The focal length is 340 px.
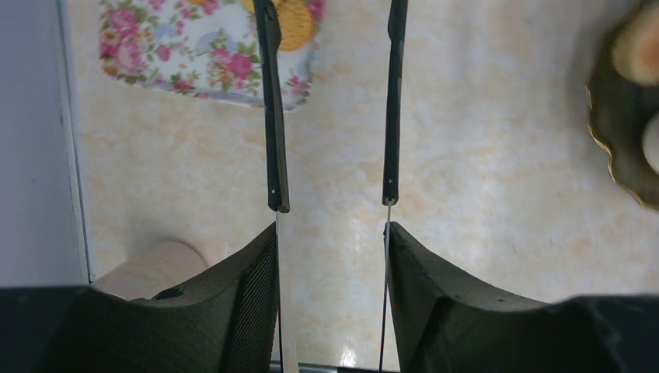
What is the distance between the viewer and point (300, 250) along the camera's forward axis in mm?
377

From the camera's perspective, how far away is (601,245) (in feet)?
1.170

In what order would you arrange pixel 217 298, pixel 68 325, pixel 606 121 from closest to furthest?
pixel 68 325 → pixel 217 298 → pixel 606 121

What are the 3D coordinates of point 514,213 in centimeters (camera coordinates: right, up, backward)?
(19.1, -2.8, -35.5)

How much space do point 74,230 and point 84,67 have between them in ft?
0.635

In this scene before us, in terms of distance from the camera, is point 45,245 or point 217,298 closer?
point 217,298

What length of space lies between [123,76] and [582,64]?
0.455 m

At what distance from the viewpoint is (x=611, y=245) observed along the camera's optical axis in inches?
14.02

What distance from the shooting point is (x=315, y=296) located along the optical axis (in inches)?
15.28

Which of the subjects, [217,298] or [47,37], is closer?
[217,298]

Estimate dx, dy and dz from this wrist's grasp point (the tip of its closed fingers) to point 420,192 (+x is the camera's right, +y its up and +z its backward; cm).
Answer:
(9.0, 1.3, -20.7)

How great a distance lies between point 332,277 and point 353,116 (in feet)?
0.589

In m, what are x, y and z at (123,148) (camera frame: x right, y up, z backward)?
(-0.231, 0.041, -0.364)

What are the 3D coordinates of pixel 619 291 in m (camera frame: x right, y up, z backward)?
(0.314, -0.116, -0.366)

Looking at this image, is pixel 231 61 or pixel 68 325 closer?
pixel 68 325

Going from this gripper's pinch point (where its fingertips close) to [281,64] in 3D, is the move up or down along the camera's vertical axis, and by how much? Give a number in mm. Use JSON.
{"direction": "up", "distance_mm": 140}

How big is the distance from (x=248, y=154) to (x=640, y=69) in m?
0.361

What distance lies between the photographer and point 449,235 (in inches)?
14.33

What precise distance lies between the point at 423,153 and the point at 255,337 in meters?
0.290

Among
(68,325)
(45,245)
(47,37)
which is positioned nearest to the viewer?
(68,325)

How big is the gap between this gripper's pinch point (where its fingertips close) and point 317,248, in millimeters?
233

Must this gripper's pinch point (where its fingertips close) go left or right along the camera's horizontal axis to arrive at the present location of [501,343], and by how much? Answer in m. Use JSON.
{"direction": "right", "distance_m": 0.026}

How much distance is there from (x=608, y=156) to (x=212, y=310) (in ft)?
1.202

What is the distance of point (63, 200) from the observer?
1.299 ft

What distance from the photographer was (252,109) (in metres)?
0.348

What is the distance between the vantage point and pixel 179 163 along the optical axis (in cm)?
36.4

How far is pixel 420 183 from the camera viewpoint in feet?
1.162
